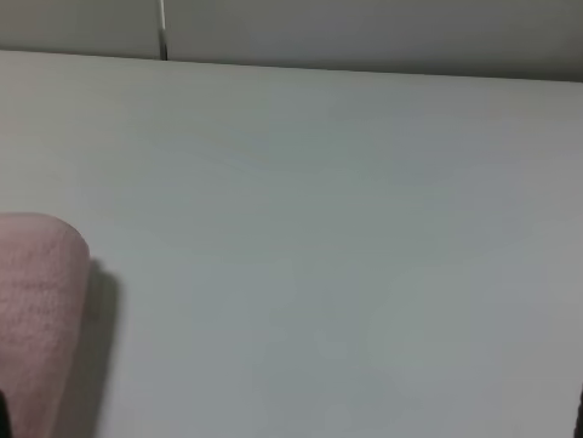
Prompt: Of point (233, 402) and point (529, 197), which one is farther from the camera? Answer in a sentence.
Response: Point (529, 197) sits farther back.

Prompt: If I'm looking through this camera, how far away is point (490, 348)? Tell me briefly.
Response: Around 18.5 inches.

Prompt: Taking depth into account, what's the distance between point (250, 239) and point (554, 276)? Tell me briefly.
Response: 8.4 inches

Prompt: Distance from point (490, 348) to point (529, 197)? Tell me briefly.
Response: Around 6.3 inches, point to point.

